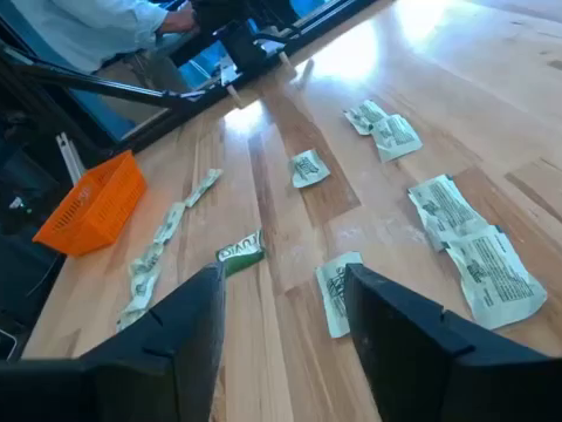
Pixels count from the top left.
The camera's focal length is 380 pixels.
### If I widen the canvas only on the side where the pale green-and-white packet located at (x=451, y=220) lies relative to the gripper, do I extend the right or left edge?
Right.

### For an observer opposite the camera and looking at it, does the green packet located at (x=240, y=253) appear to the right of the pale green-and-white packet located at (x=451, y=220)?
Yes.

